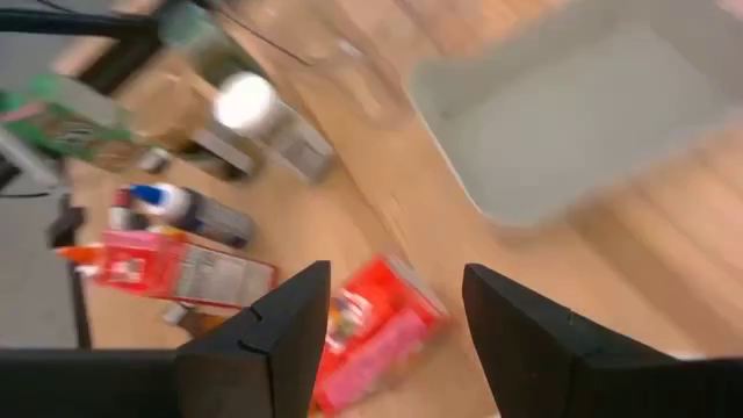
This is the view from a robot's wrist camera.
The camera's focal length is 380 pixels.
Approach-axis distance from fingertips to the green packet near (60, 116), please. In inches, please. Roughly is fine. 12
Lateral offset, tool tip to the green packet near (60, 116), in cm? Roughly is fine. left by 33
